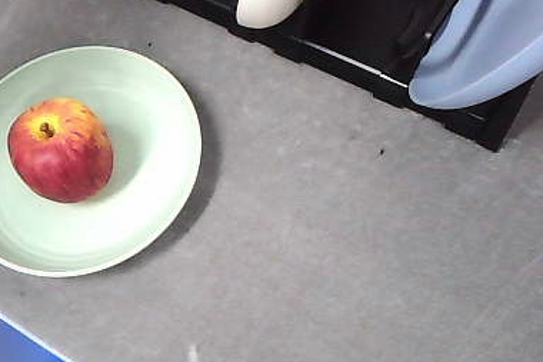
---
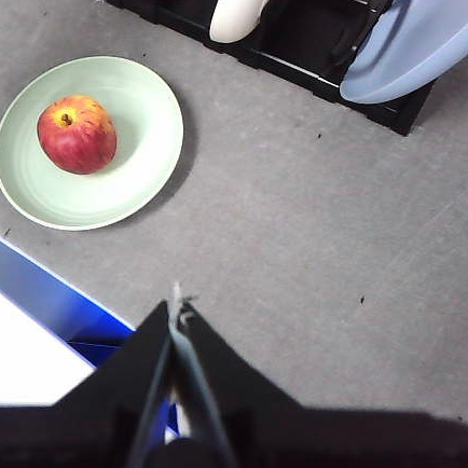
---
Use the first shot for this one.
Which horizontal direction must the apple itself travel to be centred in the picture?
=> Right.
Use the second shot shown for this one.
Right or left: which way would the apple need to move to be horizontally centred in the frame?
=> Right.
